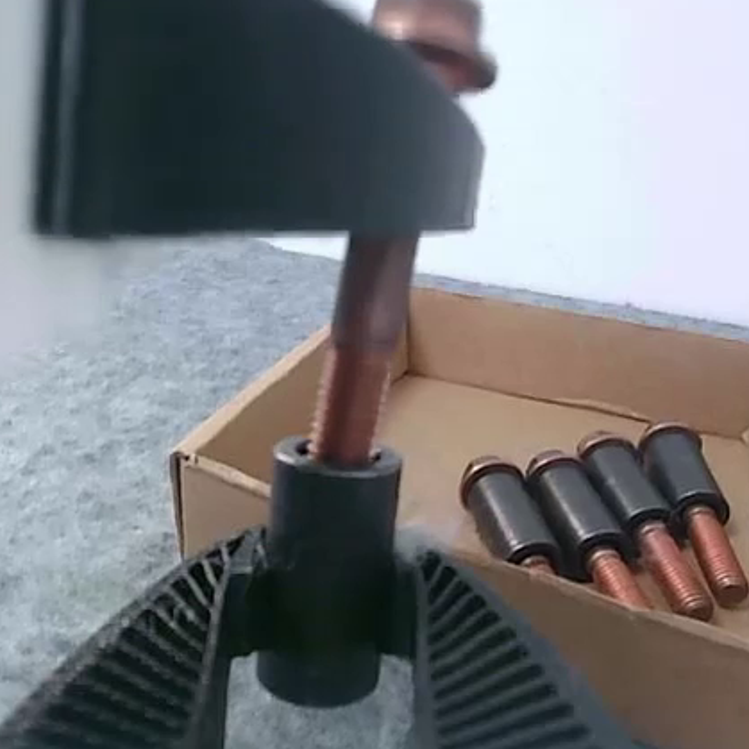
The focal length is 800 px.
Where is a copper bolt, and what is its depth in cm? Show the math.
Pixel: (710, 542)
Edges: (693, 506), (738, 603)
Size in the image = √((738 - 693)² + (603 - 506)²) = 107 px
Real size ≈ 4.0 cm
Distance from the camera = focal length · real size / size in the image = 800 · 4.0 / 107 = 29.9 cm
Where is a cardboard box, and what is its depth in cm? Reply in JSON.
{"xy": [504, 379], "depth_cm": 41.2}
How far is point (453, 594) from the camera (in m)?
0.112
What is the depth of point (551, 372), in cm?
40.1
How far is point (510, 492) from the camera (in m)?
0.306
